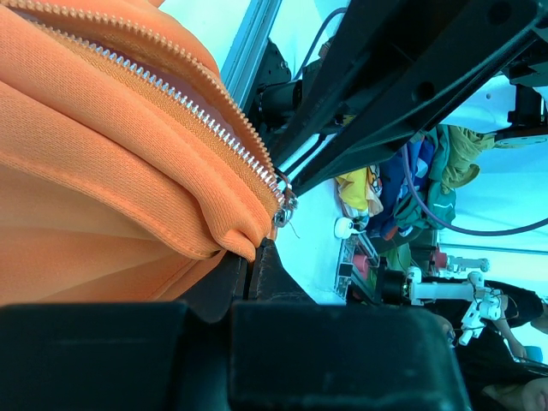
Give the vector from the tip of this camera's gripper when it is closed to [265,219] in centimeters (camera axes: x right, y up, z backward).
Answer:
(0.4, 1.3, 2.6)

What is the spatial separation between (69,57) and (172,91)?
0.094ft

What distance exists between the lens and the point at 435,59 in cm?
12.8

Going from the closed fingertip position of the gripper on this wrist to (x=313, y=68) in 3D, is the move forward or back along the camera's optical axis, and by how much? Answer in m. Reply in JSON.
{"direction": "forward", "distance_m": 0.267}

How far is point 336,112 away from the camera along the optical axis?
0.553 feet

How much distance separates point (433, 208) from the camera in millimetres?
814

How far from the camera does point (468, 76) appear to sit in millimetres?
134

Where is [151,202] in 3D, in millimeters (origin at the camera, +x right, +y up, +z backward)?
(-35, 2, -102)

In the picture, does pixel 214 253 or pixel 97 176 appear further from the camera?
pixel 214 253

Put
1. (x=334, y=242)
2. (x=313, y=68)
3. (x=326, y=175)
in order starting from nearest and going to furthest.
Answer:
(x=326, y=175)
(x=313, y=68)
(x=334, y=242)

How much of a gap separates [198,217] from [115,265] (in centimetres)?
5.5

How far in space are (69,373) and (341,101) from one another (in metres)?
0.16

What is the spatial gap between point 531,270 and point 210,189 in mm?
3054

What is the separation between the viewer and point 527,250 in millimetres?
2468

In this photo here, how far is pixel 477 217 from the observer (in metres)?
2.53

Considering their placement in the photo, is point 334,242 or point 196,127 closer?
point 196,127

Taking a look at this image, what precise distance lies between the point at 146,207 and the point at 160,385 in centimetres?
7.5

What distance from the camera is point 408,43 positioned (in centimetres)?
14.2

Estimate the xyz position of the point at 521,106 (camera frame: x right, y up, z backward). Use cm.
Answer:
(29.8, 12.0, -38.9)

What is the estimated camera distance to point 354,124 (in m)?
0.15

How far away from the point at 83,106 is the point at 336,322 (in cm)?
8.7

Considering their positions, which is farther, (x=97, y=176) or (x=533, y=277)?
(x=533, y=277)

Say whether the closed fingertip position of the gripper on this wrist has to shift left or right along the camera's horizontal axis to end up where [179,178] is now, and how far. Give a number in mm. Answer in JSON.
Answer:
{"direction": "left", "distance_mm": 22}

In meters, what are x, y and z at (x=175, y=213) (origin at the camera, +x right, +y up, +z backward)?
(-0.029, -0.002, -0.106)

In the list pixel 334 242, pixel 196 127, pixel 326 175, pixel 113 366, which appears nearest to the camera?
pixel 113 366

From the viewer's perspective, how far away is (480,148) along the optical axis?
2.261 feet

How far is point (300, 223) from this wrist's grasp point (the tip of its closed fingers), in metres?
0.48
